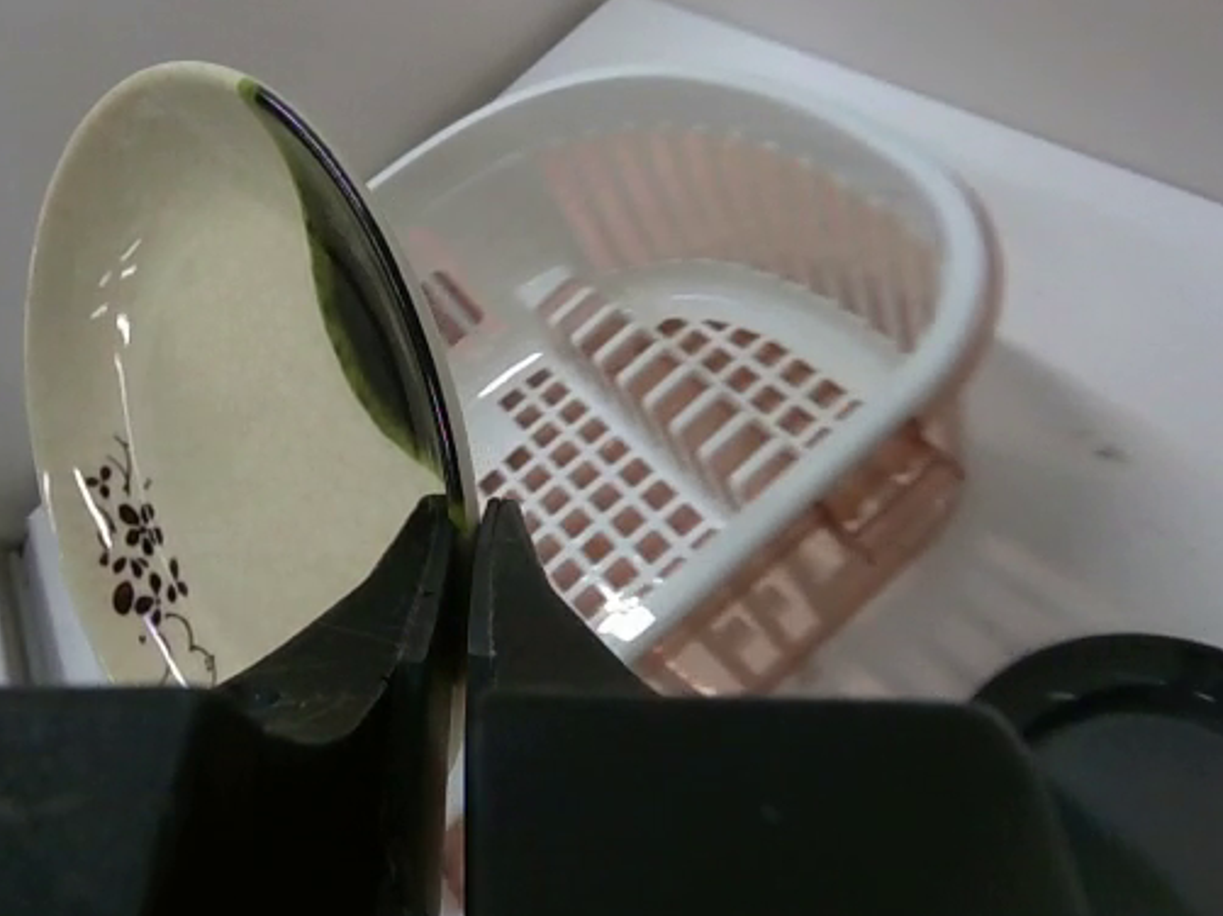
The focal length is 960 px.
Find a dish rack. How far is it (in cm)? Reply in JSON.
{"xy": [712, 303], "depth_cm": 57.5}
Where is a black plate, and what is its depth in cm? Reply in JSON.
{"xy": [1146, 729], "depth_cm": 36.3}
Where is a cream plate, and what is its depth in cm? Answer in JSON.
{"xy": [239, 400], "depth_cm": 18.8}
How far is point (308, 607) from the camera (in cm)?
18.2
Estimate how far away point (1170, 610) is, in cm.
38.9
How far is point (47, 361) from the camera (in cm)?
21.6
